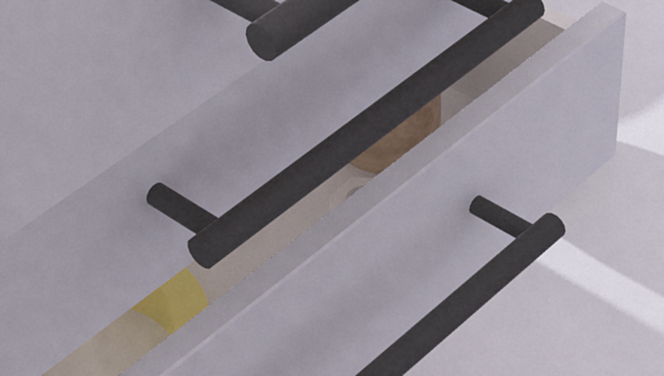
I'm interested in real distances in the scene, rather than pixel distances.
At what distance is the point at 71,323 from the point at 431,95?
0.454 ft

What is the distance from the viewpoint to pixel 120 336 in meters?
0.71

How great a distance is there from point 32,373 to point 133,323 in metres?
0.15

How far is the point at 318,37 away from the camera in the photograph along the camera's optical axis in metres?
0.60

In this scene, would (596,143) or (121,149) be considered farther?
(596,143)

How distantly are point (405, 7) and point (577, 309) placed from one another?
283 mm

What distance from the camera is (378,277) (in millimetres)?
670

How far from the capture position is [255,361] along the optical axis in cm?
63.1

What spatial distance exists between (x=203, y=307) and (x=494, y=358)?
0.683ft

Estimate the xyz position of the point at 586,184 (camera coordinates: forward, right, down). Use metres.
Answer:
(0.936, 0.130, -0.002)

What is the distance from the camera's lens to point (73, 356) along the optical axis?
0.70m

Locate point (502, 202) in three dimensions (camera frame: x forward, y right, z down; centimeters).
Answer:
(71.8, 6.7, 0.6)

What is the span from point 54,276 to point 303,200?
0.740 feet

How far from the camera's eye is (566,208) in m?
0.92

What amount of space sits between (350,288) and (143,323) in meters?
0.10

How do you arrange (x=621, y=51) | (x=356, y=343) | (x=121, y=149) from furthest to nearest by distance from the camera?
(x=621, y=51), (x=356, y=343), (x=121, y=149)

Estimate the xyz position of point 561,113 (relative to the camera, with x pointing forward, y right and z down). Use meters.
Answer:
(0.723, 0.091, -0.030)

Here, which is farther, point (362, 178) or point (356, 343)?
point (362, 178)

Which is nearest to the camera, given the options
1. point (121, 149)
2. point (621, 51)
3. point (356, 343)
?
point (121, 149)

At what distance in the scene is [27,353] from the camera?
55.7 centimetres

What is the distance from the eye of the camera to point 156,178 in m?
0.57

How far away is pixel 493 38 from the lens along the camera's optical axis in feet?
2.02
